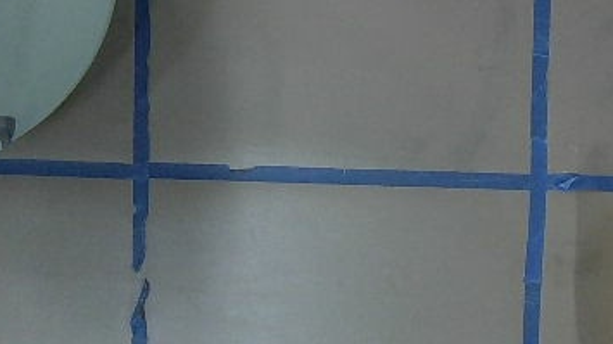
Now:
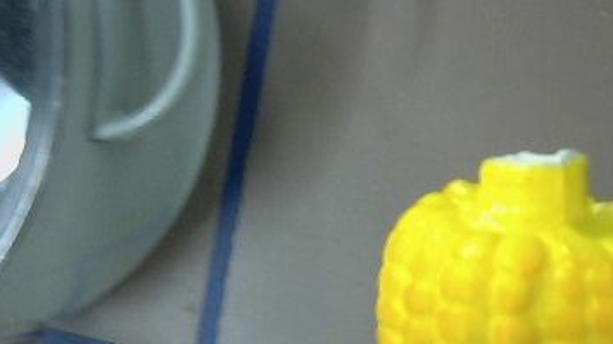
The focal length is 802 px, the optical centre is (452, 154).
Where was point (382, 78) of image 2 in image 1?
out of view
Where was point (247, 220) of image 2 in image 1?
[159, 45]
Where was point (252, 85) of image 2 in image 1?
out of view
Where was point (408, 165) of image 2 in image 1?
out of view
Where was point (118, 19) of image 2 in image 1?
out of view
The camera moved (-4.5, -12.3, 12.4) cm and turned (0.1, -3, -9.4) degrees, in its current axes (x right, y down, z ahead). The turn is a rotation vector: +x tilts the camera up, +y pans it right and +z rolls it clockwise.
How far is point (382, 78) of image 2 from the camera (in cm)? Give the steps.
Same point in image 1: out of view, so can't triangulate
Estimated depth ≈ 36.5 cm
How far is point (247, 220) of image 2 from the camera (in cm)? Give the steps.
Same point in image 1: (159, 45)
Lens distortion: small
With the camera's turn undone = (159, 45) rotated by (-0.1, 3, 9.4) degrees = (227, 6)
Disparity in y = 6 − 220 = -214 px
Pixels from centre = 6 − 154 = -148 px
Depth = (focal length × move down − pixels from centre × move ahead) ÷ disparity = (802 × (-12.3) − (-148) × 12.4) ÷ (-214) = (-9864.6 − (-1835.2)) ÷ (-214) = -8029.4 ÷ (-214) = 37.5 cm
